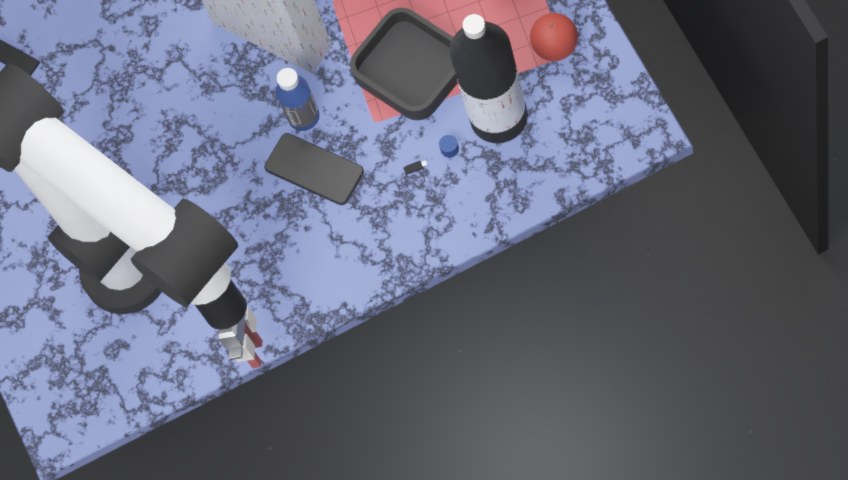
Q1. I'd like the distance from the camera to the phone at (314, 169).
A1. ~404 cm

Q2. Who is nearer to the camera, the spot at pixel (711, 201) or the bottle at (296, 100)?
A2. The bottle at (296, 100)

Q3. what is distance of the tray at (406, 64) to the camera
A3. ~409 cm

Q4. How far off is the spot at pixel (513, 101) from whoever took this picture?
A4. ~392 cm

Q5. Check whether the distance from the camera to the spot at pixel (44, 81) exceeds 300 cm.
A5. Yes

